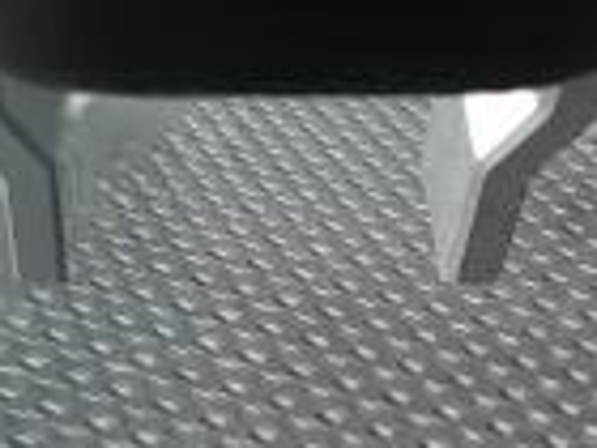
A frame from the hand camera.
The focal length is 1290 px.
Q: What depth does the camera see the point at (454, 322) at?
Options: 0.95 meters | 0.55 meters | 0.32 meters
A: 0.55 meters
Q: Say which is nearer to the lens: the point at (522, 394) or the point at (121, 224).
Options: the point at (522, 394) | the point at (121, 224)
A: the point at (522, 394)
Q: From where this photo was taken, how far away is the point at (10, 364)?
Options: 1.00 meters | 0.52 meters | 1.92 meters
A: 0.52 meters
Q: Camera distance of the point at (377, 168)?
Options: 0.65 meters | 0.31 meters
A: 0.65 meters
Q: Along the viewing direction, how far away is the point at (334, 249)?
Options: 1.00 meters | 0.35 meters | 1.69 meters | 0.59 meters
A: 0.59 meters
